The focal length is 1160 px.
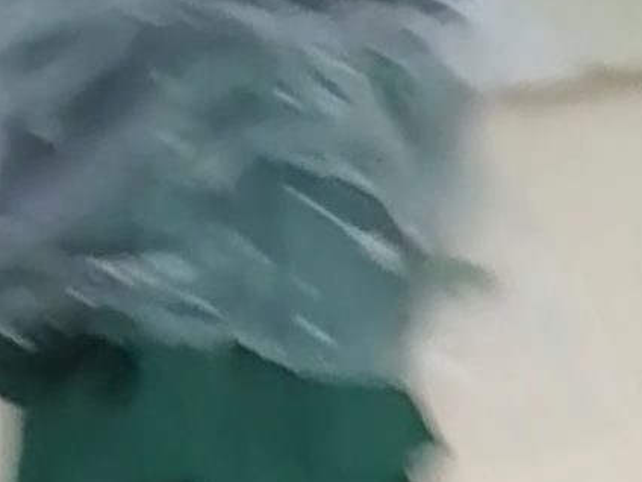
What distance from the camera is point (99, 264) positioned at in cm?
42.5

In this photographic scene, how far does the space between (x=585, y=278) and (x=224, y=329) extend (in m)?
0.173

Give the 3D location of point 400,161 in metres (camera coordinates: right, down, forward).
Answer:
(0.032, -0.032, 0.486)

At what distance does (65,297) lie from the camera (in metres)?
0.421

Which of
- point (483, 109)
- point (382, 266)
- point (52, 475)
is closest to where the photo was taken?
point (52, 475)

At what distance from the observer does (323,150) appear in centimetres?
46.2

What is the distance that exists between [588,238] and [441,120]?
0.270ft

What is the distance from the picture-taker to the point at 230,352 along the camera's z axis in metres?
0.413

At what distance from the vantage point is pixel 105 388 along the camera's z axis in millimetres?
427

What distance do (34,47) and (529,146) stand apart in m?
0.225

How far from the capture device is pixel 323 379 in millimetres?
411

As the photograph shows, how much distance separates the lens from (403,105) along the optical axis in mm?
508

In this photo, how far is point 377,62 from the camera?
51.0 centimetres

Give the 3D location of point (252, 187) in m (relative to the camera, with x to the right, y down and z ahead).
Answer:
(-0.026, -0.020, 0.442)

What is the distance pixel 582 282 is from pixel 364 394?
0.136m

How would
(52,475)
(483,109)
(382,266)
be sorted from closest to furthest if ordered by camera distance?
(52,475), (382,266), (483,109)

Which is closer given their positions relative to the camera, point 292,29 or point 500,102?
point 292,29

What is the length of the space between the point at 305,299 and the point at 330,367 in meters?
0.027

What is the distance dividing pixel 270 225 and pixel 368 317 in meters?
0.050

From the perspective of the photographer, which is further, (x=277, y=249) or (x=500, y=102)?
(x=500, y=102)

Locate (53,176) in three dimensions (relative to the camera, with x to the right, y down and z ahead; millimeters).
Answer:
(-105, -25, 451)

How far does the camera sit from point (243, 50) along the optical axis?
1.556 feet
